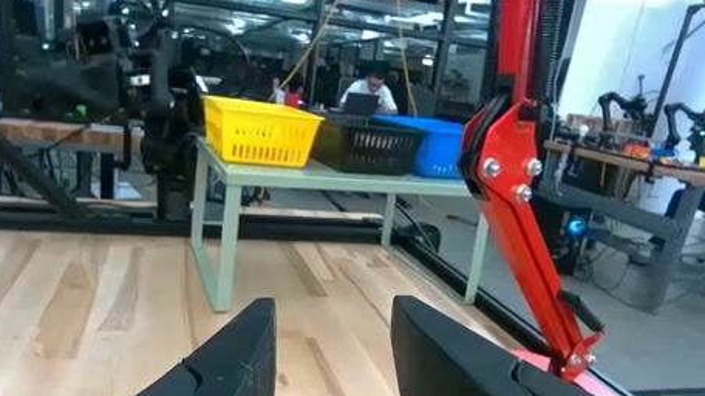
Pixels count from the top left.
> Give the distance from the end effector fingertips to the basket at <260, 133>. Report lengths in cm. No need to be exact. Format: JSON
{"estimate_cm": 44}
